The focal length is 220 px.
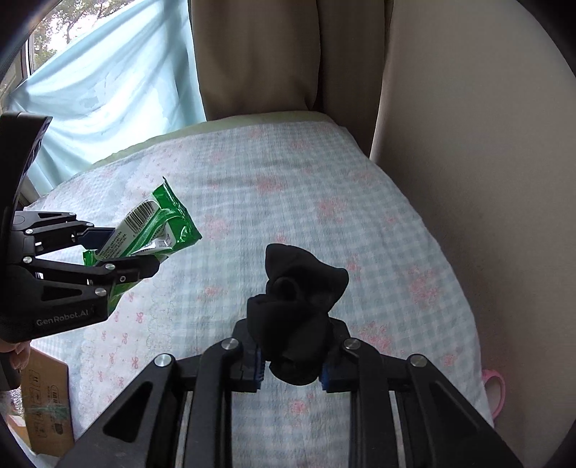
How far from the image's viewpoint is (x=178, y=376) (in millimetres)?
61

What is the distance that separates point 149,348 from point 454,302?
14.39 inches

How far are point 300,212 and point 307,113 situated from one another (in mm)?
409

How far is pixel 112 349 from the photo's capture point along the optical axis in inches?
7.64

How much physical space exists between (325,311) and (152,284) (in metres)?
0.251

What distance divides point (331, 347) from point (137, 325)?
0.253m

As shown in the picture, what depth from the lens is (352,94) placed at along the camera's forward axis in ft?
1.712

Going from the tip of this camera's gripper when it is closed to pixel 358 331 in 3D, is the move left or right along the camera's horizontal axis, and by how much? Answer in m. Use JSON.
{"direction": "right", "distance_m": 0.070}

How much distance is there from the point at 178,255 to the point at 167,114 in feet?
2.449

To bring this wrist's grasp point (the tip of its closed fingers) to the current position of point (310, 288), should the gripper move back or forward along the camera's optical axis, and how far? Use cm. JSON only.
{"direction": "back", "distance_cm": 2.9}

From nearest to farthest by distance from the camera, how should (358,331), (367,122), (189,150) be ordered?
(358,331) → (189,150) → (367,122)

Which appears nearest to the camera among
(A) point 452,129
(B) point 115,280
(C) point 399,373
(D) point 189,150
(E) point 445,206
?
(C) point 399,373

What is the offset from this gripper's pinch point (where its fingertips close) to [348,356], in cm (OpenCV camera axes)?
(2.1, 0.5, -5.6)

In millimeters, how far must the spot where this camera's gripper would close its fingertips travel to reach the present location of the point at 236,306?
120

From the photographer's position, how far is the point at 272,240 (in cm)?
28.1

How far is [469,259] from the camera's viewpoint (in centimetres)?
33.7

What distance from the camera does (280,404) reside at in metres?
0.167

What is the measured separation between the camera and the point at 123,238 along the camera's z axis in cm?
13.7

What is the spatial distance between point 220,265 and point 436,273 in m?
0.270

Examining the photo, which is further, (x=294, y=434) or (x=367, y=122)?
(x=367, y=122)

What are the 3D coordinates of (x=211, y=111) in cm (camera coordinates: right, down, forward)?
(-24.2, -42.1, 57.6)

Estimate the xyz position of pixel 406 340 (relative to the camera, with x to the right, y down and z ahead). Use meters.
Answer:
(0.123, 0.099, 0.196)

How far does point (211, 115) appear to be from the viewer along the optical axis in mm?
589

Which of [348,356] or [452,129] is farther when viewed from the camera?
[452,129]

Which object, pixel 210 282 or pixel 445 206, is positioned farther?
pixel 445 206

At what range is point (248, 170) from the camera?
37.3 cm

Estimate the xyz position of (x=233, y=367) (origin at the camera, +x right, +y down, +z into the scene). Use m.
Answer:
(-0.020, 0.043, 0.070)
